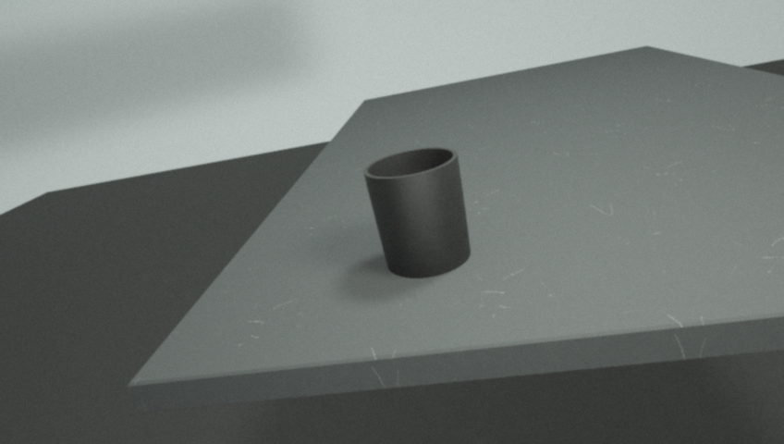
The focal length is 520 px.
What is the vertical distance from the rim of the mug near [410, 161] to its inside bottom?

9 cm.

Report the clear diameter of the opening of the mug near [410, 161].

8 cm.

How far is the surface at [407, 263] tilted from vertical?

2 degrees.

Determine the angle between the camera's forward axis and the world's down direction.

69 degrees.

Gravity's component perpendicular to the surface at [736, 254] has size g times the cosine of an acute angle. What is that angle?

0 degrees.

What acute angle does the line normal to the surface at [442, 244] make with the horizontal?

2 degrees.

